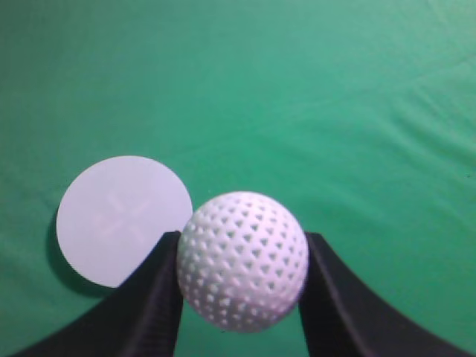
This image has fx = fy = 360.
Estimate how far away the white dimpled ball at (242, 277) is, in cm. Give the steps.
True size ≈ 3.9 cm
Opposite edges: (242, 192), (242, 332)
Size in pixels = 332 − 192 = 140 px
Depth = focal length × true size ÷ size in pixels = 360 × 3.9 ÷ 140 = 10.0 cm
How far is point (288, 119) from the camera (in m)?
0.36
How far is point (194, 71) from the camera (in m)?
0.38
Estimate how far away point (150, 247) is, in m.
0.33
